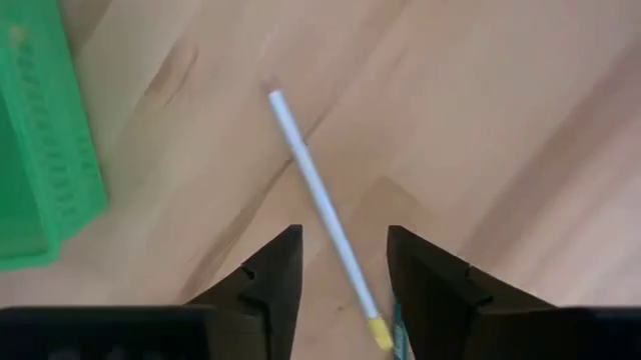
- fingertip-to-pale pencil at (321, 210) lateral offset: 0.008 metres left
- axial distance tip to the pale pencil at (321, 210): 0.079 metres
